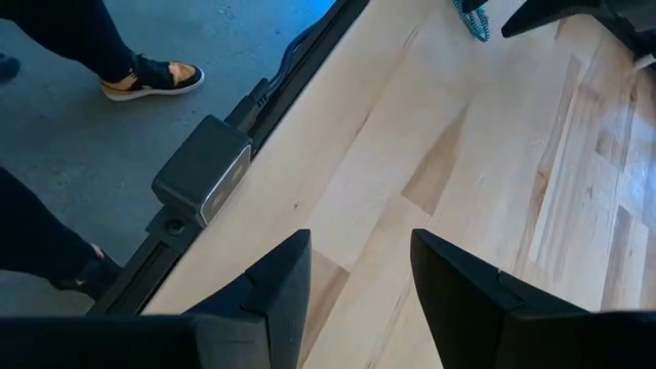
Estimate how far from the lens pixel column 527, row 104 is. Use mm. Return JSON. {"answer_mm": 322}
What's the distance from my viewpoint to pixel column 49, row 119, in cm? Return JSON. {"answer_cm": 87.0}
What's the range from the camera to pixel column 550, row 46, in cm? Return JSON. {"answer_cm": 35.8}
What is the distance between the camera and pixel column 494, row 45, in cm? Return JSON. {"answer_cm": 32.7}
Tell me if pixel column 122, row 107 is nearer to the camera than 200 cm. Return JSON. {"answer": true}
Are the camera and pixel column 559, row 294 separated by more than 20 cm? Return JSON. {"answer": true}
